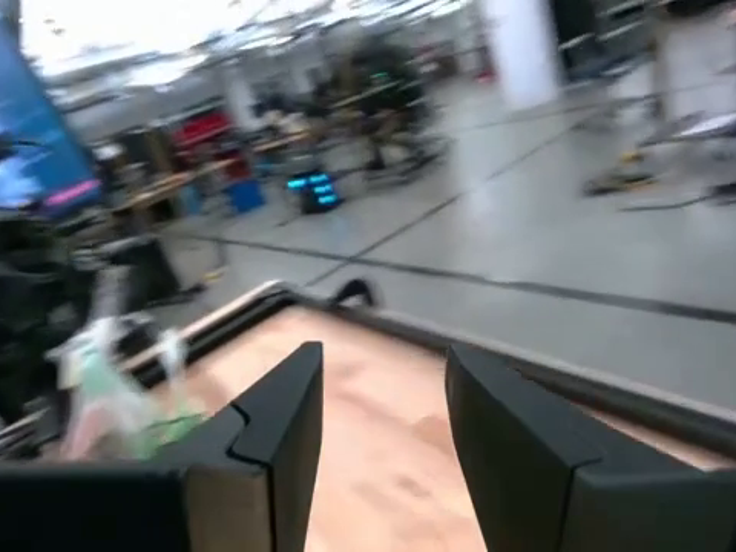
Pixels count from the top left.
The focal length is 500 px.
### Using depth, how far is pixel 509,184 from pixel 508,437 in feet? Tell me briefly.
Estimated: 13.8 feet.

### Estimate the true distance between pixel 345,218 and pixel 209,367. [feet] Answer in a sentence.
That's roughly 13.3 feet.

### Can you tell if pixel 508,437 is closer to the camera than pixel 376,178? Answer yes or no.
yes

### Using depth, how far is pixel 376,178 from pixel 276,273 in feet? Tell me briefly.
Close to 7.0 feet.

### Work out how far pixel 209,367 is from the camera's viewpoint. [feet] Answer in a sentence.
I'd estimate 2.4 feet.

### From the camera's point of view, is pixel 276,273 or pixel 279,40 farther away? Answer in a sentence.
It's pixel 279,40.

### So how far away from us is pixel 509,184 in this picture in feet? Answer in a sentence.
It's roughly 13.4 feet from the lens.

